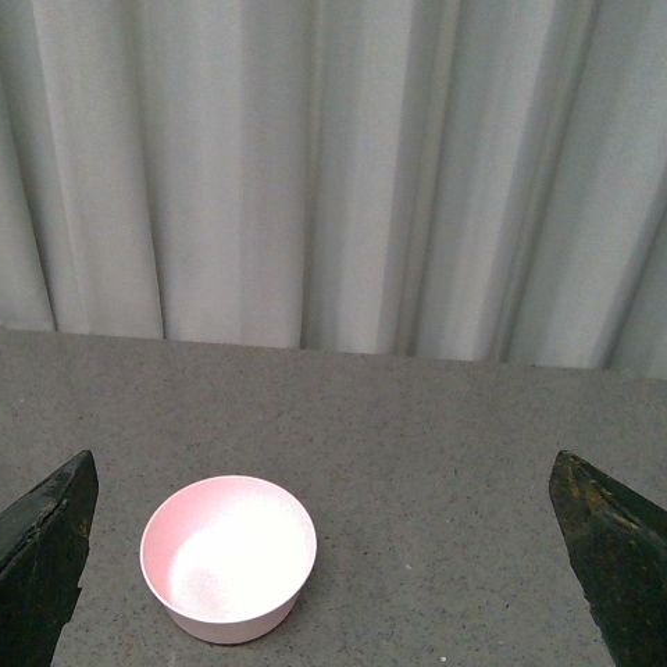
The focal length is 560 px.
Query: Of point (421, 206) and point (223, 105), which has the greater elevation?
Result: Point (223, 105).
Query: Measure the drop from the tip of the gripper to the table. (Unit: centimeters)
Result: 30.1 cm.
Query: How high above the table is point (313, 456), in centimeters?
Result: 0.0 cm.
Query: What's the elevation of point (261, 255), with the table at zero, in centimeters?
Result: 12.3 cm.
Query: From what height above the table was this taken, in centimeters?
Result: 37.3 cm.
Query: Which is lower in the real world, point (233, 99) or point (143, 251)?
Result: Point (143, 251).
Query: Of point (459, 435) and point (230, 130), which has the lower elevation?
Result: Point (459, 435).
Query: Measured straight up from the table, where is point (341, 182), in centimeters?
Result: 20.3 cm.
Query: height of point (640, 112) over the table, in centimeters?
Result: 28.4 cm.
